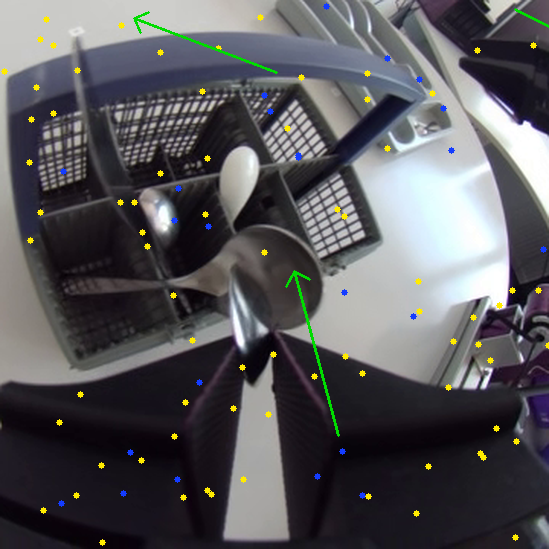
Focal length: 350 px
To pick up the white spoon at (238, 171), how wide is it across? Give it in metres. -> 0.021
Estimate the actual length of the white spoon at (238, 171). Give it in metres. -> 0.037
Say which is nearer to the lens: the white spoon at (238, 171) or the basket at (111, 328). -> white spoon
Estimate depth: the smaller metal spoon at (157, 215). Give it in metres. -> 0.178
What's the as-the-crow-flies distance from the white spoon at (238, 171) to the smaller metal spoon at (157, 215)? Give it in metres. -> 0.052
